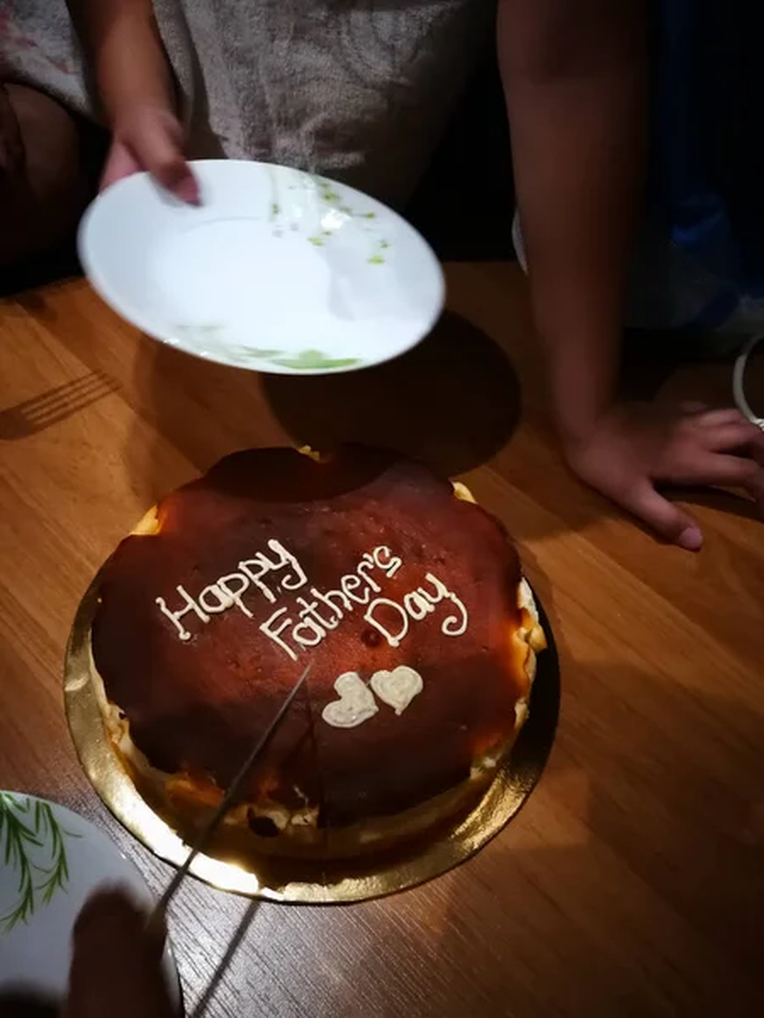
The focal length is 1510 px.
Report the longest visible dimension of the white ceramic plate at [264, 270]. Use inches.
That's around 7.4in.
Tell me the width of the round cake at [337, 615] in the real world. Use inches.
Close to 8.2in.
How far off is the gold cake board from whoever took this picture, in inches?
26.5in from the camera.
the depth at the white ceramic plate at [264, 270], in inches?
About 30.7in.
